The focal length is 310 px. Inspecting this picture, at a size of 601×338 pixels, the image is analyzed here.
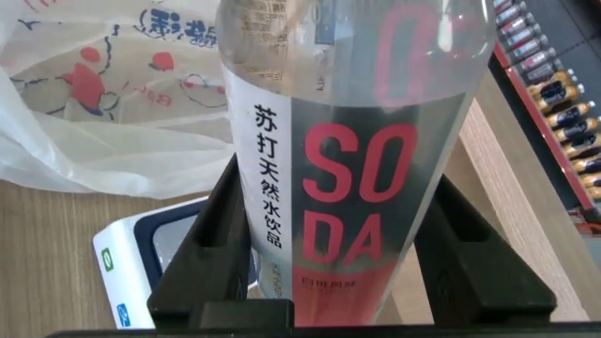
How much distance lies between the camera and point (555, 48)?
1.640 metres

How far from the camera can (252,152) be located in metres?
0.071

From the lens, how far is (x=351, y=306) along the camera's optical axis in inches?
3.82

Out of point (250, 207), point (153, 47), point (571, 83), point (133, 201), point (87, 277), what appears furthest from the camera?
point (571, 83)

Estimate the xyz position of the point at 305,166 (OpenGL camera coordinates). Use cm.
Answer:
(0.1, 0.0, -6.6)

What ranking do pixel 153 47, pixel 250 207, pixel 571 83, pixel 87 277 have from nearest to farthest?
pixel 250 207 → pixel 87 277 → pixel 153 47 → pixel 571 83

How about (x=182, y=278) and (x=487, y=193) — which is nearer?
(x=182, y=278)

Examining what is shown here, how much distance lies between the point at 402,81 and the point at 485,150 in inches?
10.59

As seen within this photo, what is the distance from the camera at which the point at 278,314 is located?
0.062m

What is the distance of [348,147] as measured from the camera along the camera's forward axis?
62mm

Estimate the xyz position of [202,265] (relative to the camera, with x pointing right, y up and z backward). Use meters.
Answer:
(-0.023, -0.023, -0.072)

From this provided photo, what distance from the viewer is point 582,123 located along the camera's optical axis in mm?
1530

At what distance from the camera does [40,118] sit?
10.61 inches

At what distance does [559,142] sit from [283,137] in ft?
6.645

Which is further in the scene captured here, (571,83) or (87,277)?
(571,83)

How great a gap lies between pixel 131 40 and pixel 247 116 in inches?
13.80

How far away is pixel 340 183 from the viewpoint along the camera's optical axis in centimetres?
6.7

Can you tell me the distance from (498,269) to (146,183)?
270mm

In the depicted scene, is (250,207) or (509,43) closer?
(250,207)

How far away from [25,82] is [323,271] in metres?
0.338

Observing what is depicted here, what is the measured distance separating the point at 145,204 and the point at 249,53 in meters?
0.291

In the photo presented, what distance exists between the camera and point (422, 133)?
2.45 inches

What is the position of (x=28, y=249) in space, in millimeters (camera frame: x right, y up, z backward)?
(-211, -63, -238)
